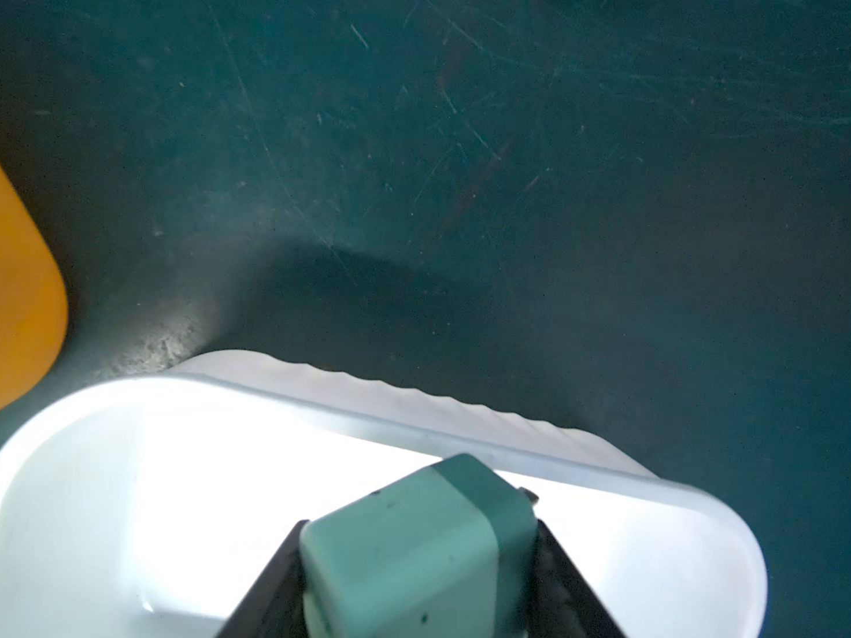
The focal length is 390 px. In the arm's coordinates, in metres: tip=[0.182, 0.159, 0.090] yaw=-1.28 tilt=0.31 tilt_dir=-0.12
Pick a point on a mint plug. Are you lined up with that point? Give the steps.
Mint plug: pixel (408, 576)
Going straight down, the gripper lands at: (406, 552)
Offset right in the image ≈ -0.003 m
Offset up in the image ≈ 0.014 m (measured in the arm's xy plane; from this camera angle, the point appears below the landing spot)
Image right, in the arm's axes = (cos(yaw), sin(yaw)) = (cos(-1.28), sin(-1.28)) = (0.287, -0.958)
Image up, in the arm's axes = (-sin(yaw), cos(yaw)) = (0.958, 0.287)
Move = offset right × image right + offset up × image up = -0.003 × (0.287, -0.958) + 0.014 × (0.958, 0.287) = (0.013, 0.007) m
Goal = tip + move = (0.182, 0.159) + (0.013, 0.007) = (0.195, 0.166) m
Distance to move = √(0.013² + 0.007²) = 0.015 m
Lined up (within 0.02 m)? 0.015 < 0.02, so yes
